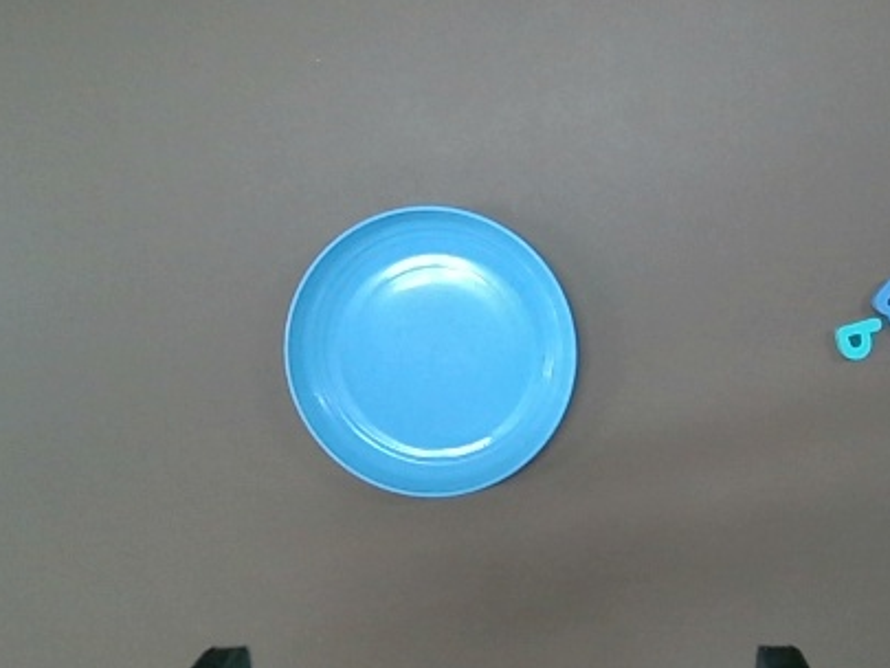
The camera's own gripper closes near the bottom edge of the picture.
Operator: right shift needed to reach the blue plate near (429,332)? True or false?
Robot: False.
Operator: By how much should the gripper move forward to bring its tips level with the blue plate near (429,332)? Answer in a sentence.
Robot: The approach-axis offset between the TCP and the blue plate near (429,332) is 43.3 centimetres.
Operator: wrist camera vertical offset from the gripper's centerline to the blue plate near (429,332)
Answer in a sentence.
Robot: The TCP, moving up or down in the tool frame to center on the blue plate near (429,332), needs to go 3.2 centimetres up.
